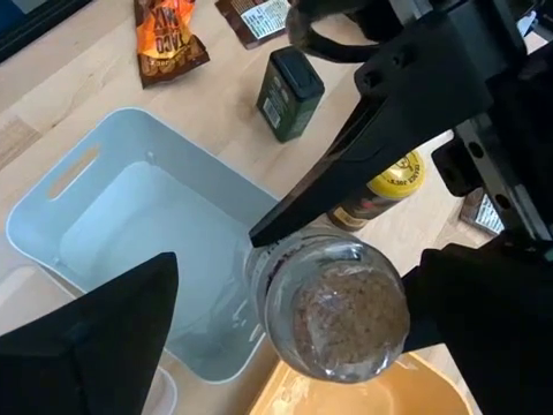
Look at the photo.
[request] Compute the norm of the vector from the pale-blue tray at (67,201) to point (332,259).
[reply] roughly 27.4 cm
[request] Compute the norm of the vector from point (274,133) to point (300,336).
[reply] roughly 33.1 cm
[request] Compute the norm of the vector from point (362,227) to point (175,36).
[reply] roughly 28.8 cm
[request] Compute the norm of the vector from point (414,208) to point (69,68).
[reply] roughly 40.0 cm
[request] Is the pale-blue tray at (67,201) nearer than 20 cm to the camera or not?
[reply] No.
